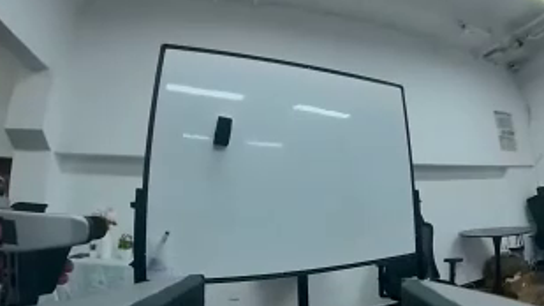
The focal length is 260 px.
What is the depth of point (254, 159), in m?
1.027
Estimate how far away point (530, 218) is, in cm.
307.2
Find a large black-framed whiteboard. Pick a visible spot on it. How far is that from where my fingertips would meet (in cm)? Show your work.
Where the fingertips would meet: pixel (282, 275), depth: about 10.7 cm
Large black-framed whiteboard: pixel (280, 164), depth: about 106.0 cm
Ahead = object depth - fingertip depth = 106.0 - 10.7 = 95.3 cm
Right of the fingertips: about -6.6 cm
Down from the fingertips: about 0.4 cm
Straight-line distance = sqrt(ahead^2 + right^2 + down^2) = sqrt(95.3^2 + (-6.6)^2 + 0.4^2) = 95.5 cm
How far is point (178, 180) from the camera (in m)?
0.912
